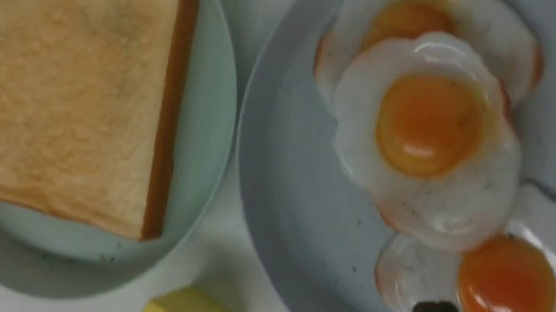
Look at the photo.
**Question:** Roughly how far is the egg near (502, 286) from the spot at (329, 84) in the actual scene? Round it. Reply in plain English.
**Answer:** Looks like 11 centimeters.

**Question:** Which is further off, the egg near (502, 286) or the spot at (32, 145)? Reply in plain English.
**Answer:** I think the spot at (32, 145).

**Question:** Camera-wise, the spot at (108, 298) or the spot at (401, 254), which is closer? Reply in plain English.
**Answer:** The spot at (401, 254), I think.

**Question:** What's the camera's distance to the spot at (329, 84)? Round it. Reply in plain English.
**Answer:** The depth is 27 centimeters.

